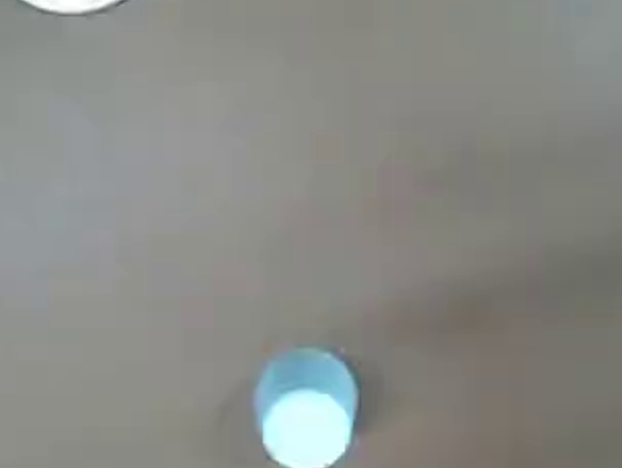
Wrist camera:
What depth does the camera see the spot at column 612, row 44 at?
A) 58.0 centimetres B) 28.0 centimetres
A
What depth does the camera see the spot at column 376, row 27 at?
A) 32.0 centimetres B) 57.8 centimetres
B
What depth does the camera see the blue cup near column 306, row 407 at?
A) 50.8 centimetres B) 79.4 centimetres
A
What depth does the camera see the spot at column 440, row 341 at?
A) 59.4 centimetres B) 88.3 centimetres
A
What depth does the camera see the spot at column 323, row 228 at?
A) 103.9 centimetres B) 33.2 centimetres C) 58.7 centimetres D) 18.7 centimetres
C
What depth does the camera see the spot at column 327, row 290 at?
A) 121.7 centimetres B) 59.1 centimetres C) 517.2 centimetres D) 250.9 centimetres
B
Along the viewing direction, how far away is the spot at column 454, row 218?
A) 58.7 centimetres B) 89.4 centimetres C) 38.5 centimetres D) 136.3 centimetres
A
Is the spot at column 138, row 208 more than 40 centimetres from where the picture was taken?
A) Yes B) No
A
